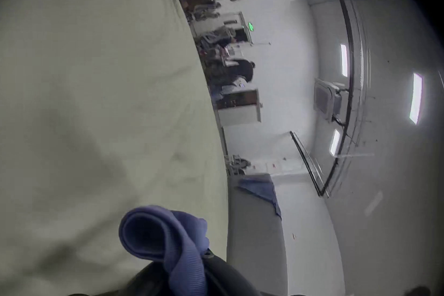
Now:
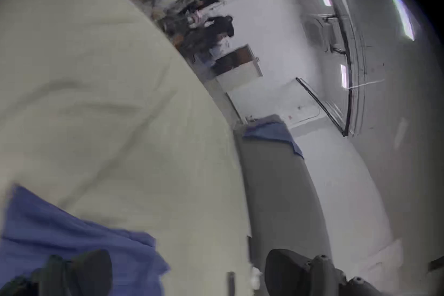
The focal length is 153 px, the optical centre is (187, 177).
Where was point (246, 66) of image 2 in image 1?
[248, 108]
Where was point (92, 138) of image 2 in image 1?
[181, 207]
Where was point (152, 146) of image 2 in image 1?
[200, 207]
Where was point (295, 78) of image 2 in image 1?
[289, 132]
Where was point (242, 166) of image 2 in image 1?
[229, 211]
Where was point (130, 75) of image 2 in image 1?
[195, 137]
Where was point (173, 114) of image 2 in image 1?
[208, 174]
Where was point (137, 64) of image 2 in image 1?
[197, 122]
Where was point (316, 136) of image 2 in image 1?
[292, 189]
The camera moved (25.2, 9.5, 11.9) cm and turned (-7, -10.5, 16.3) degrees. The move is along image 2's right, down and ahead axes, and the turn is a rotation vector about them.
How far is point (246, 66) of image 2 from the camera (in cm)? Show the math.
In image 1: (248, 108)
Lens distortion: too large to triangulate
Estimated depth ~ 527.4 cm
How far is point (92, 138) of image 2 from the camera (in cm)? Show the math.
In image 1: (181, 207)
Lens distortion: too large to triangulate
Estimated depth ~ 25.6 cm
